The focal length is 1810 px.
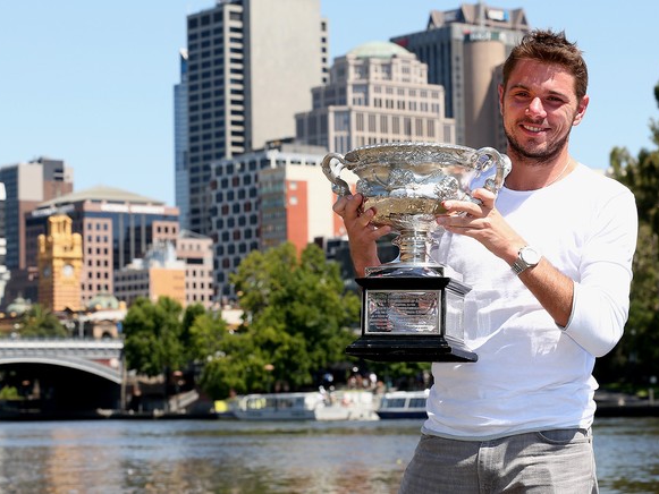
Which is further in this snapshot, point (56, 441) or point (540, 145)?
point (56, 441)

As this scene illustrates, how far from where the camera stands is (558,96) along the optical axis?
5669 mm

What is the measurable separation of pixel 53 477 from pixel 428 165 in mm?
34429

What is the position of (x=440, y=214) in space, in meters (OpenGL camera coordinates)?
(0.34, 0.10, -5.45)

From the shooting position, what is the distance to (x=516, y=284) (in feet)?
18.4

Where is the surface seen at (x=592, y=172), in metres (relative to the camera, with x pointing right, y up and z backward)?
(0.85, 0.24, -5.84)

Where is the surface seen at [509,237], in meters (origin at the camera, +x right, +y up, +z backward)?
(0.53, 0.03, -5.35)

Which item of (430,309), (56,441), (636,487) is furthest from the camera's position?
(56,441)

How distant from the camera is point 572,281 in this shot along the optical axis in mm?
5376

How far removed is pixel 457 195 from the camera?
18.0 feet

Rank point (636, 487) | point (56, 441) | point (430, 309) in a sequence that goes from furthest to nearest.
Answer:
point (56, 441) > point (636, 487) > point (430, 309)

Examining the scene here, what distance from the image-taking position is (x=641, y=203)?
6676 centimetres

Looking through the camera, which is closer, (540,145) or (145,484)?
(540,145)

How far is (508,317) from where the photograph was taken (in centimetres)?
560

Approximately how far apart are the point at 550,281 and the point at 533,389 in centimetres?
39

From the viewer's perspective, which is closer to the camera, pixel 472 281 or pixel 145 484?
pixel 472 281

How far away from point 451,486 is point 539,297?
0.73 m

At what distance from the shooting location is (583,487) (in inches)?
219

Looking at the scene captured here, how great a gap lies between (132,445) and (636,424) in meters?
17.0

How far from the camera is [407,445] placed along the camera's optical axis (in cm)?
5258

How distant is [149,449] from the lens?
186 feet

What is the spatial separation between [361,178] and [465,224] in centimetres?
46

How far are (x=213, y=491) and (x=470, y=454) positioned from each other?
2809 cm
